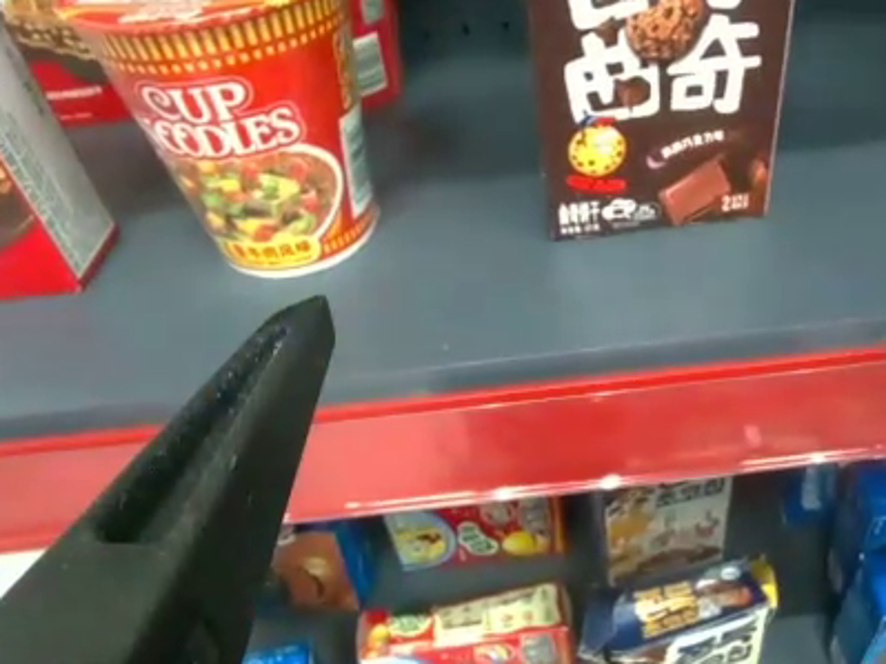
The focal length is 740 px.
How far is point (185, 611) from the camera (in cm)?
7.4
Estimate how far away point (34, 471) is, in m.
0.245
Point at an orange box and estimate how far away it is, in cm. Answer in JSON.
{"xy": [491, 642], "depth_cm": 51.8}
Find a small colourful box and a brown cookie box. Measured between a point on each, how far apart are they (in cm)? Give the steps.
Small colourful box: at (476, 534), depth ≈ 60.3 cm
Brown cookie box: at (658, 32), depth ≈ 24.8 cm
Offset across the image ≈ 26.9 cm
Depth offset = 60.3 - 24.8 = 35.5 cm
Straight-line distance = √(offset across the image² + depth offset²) = √(26.9² + 35.5²) = 44.5 cm
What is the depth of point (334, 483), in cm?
25.1
